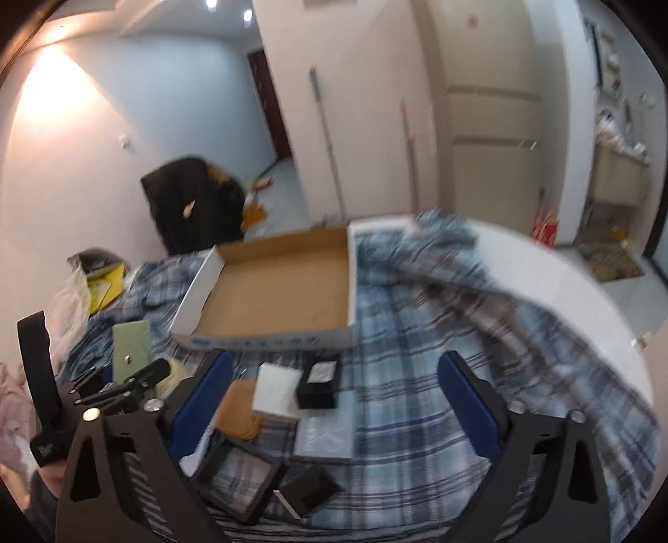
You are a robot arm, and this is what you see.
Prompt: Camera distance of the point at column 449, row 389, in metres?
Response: roughly 0.094 metres

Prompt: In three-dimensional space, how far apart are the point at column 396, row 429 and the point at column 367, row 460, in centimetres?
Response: roughly 3.7 centimetres

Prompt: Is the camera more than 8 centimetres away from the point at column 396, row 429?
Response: yes

